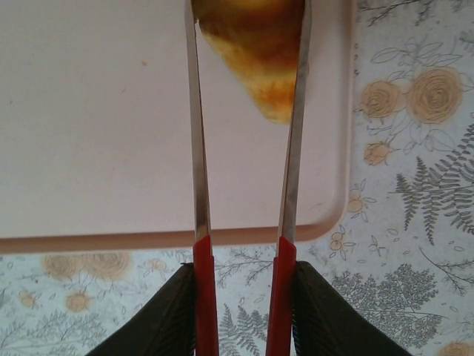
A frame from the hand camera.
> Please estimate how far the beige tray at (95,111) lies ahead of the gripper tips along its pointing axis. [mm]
~141 millimeters.
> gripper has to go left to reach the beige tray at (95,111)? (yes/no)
Yes.
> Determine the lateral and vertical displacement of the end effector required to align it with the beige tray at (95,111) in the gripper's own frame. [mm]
108 millimeters left and 22 millimeters up.
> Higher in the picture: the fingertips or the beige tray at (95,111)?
The beige tray at (95,111).
